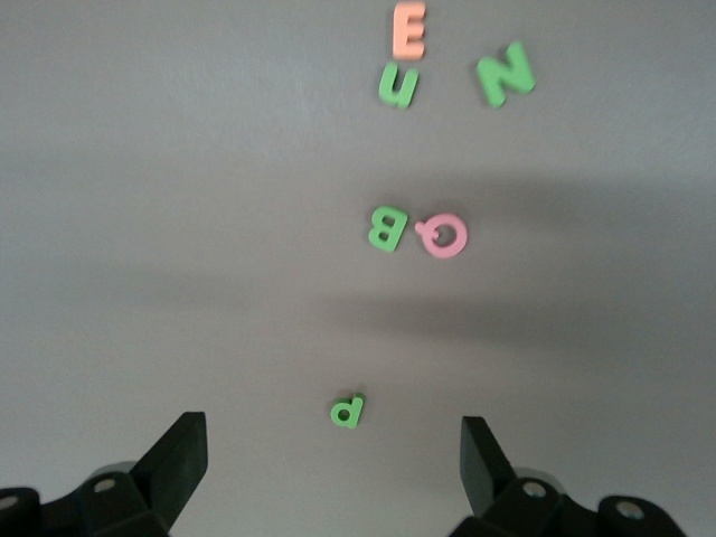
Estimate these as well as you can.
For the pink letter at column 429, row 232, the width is 3.3 centimeters.
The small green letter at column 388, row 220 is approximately 2.3 centimeters in width.
